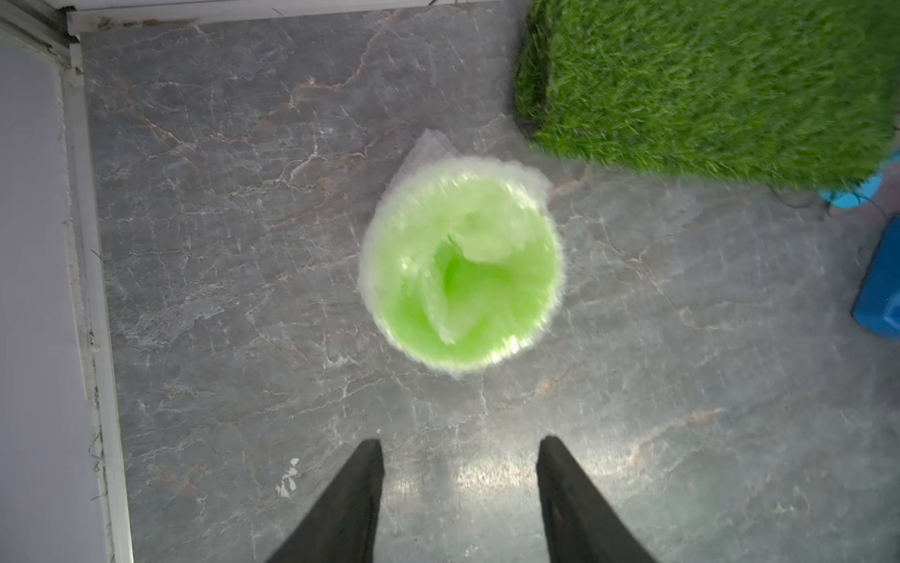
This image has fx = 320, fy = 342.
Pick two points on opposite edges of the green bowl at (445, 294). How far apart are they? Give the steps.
Actual size ≈ 9.1 cm
Edge pixels: (359, 281), (561, 247)
Apparent size = sqrt((561 - 359)^2 + (281 - 247)^2) = 205 px
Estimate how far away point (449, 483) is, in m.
0.31
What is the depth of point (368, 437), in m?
0.31
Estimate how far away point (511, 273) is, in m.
0.16
